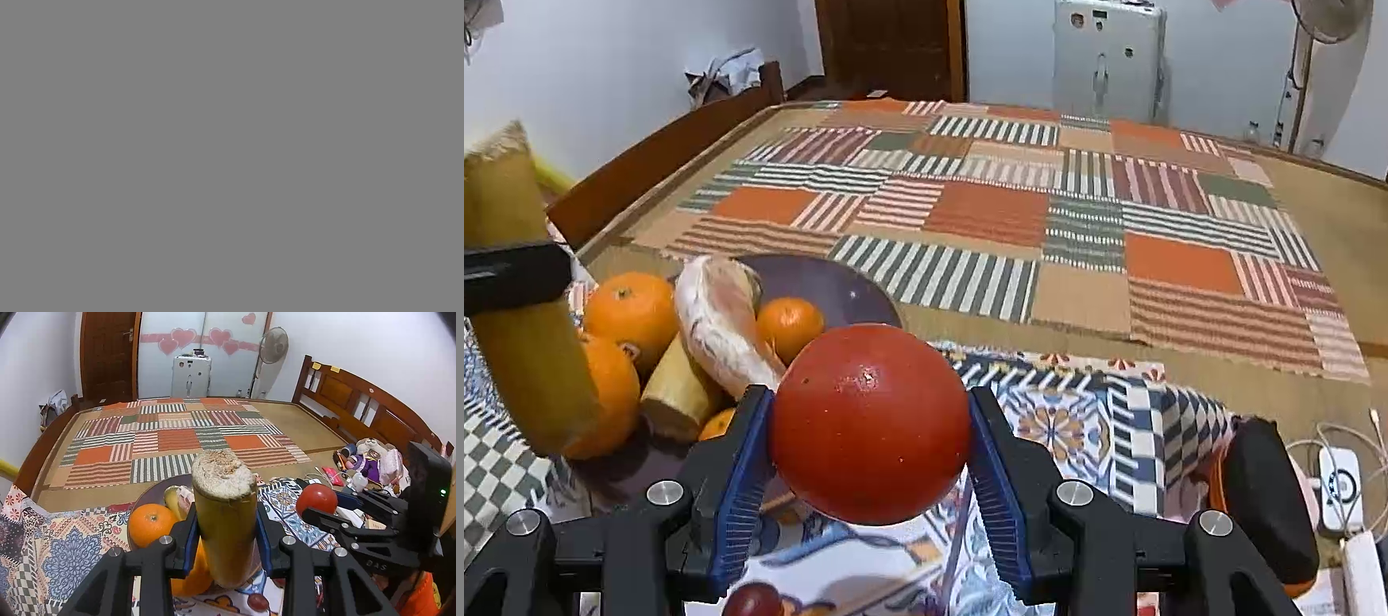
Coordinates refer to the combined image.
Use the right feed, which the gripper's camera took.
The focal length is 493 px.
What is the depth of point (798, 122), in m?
1.193
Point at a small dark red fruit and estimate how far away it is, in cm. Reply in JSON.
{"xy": [752, 613], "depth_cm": 14.7}
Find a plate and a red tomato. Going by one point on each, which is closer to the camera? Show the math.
Plate: pixel (832, 279), depth ~ 30.0 cm
Red tomato: pixel (871, 422), depth ~ 9.7 cm
Depths: 9.7 < 30.0
Closer to the camera: red tomato
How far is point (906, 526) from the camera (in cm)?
18.8
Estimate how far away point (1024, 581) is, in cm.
6.4
